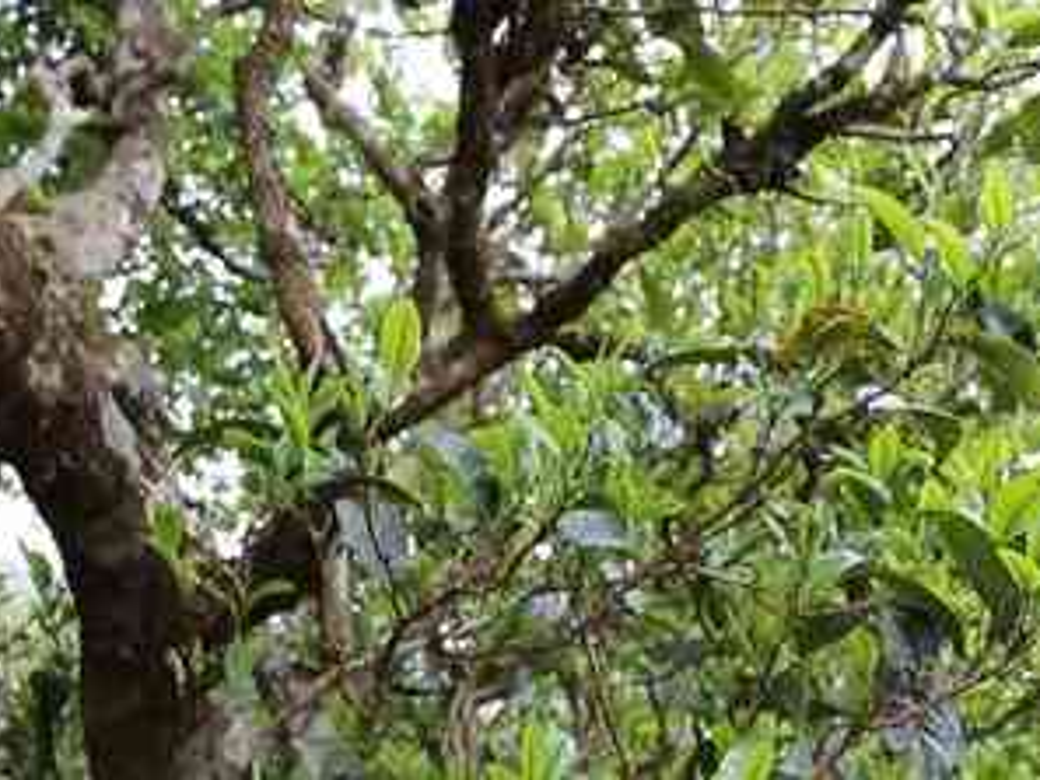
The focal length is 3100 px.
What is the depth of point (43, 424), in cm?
212.9
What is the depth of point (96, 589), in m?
2.165
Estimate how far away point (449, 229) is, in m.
2.307
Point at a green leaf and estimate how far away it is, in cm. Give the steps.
Pixel: (982, 571)
Edge pixels: (950, 512), (1013, 627)
Apparent span = √((1013 - 950)² + (627 - 512)²) = 131 px
True span ≈ 7.5 cm
Distance from the camera = focal length × true span / apparent span = 3100 × 7.5 / 131 = 177.5 cm
